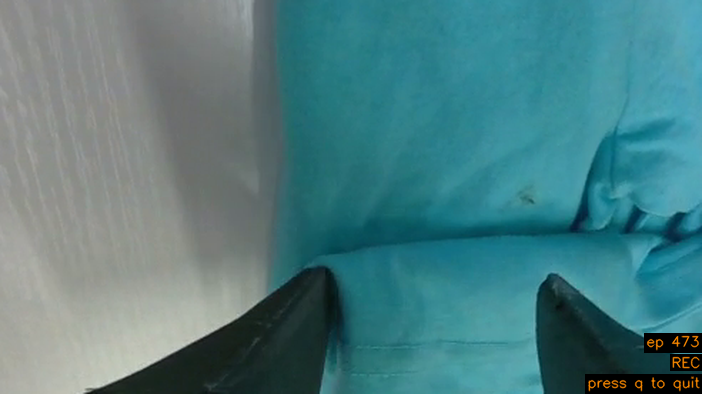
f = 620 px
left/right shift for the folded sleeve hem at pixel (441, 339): 0.4 centimetres to the right
